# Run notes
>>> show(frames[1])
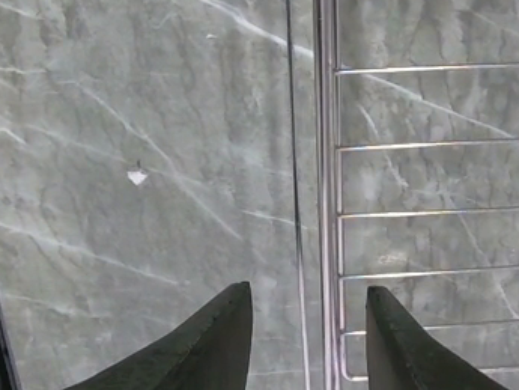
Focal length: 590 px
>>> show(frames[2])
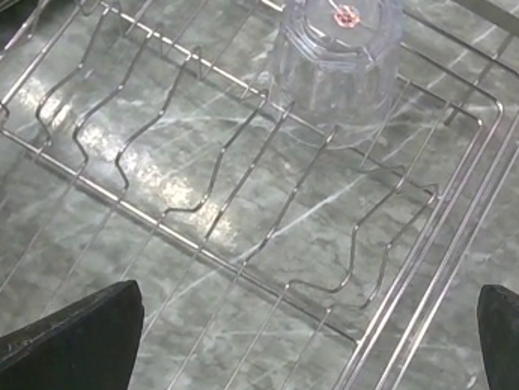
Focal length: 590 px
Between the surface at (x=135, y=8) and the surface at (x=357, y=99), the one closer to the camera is the surface at (x=357, y=99).
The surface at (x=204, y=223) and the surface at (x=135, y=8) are 16.9 cm apart.
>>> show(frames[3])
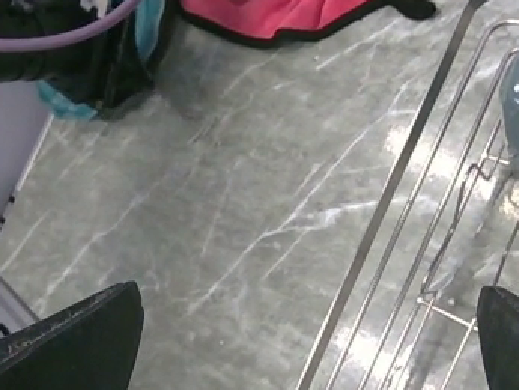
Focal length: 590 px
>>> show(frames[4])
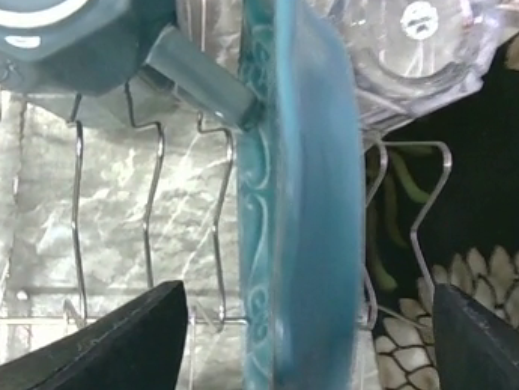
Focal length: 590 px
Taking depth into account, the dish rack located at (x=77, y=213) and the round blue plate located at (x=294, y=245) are 22.5 cm apart.
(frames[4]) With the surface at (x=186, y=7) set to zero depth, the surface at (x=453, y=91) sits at -9.8 cm.
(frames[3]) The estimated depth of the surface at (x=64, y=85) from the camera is 52.4 cm.
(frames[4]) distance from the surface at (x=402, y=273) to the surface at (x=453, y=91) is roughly 11.0 cm
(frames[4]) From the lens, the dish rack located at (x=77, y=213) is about 31.6 cm away.
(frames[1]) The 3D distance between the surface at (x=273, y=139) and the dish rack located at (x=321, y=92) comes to 2.9 cm.
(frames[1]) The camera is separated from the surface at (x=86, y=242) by 28.6 cm.
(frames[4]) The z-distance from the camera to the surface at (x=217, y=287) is 32.6 cm.
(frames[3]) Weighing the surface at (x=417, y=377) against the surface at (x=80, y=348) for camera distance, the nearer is the surface at (x=80, y=348).
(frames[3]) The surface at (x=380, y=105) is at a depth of 47.2 cm.
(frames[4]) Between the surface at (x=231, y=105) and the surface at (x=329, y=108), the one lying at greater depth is the surface at (x=231, y=105).
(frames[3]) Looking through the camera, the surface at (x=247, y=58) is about 56.4 cm away.
